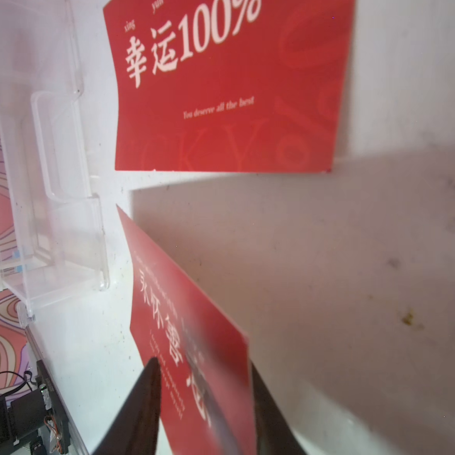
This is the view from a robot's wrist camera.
Question: The red postcard seen at x=231, y=62: lateral and vertical shift needed to align the TCP?
Answer: 11mm right and 94mm up, then it's aligned.

Question: fingertips to the red postcard seen at x=231, y=62, forward component along the tool axis only?
Answer: Estimated 53mm.

